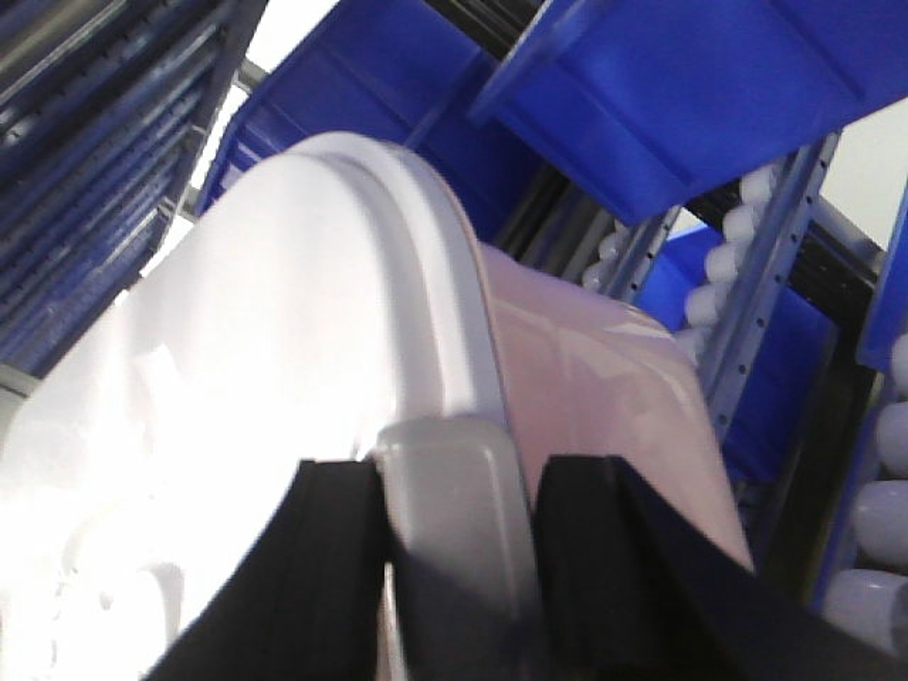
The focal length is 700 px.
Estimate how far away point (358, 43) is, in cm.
86.3
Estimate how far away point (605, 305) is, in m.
0.213
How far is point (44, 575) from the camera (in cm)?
21.9
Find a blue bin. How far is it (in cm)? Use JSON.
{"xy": [654, 100], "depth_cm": 49.5}
